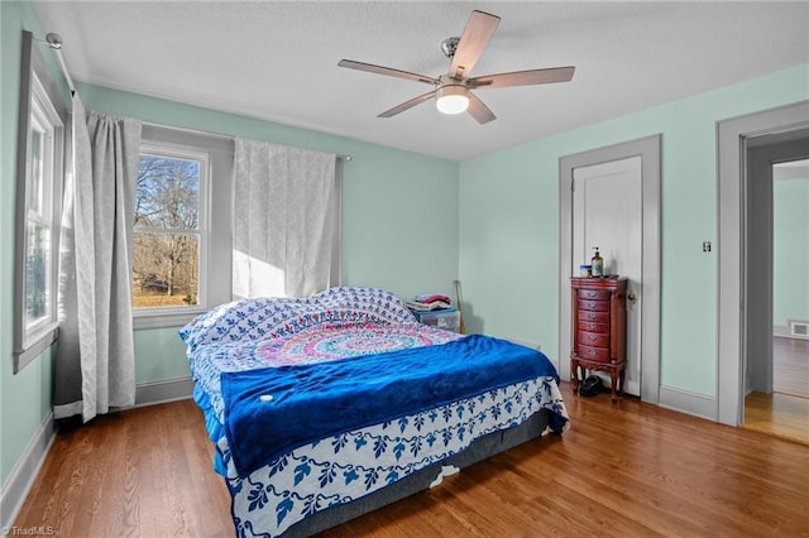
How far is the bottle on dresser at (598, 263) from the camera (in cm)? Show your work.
Opposite edges: (596, 246), (597, 277)
Actual size ≈ 28.0 cm
Size in the image = √((597 − 596)² + (277 − 246)²) = 31 px
Focal length ≈ 400 px
Depth = focal length × actual size / size in the image = 400 × 28.0 / 31 = 361.3 cm
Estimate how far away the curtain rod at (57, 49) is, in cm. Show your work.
Opposite edges: (46, 33), (75, 93)
Actual size ≈ 36.6 cm
Size in the image = √((75 − 46)² + (93 − 33)²) = 67 px
Depth = focal length × actual size / size in the image = 400 × 36.6 / 67 = 218.5 cm
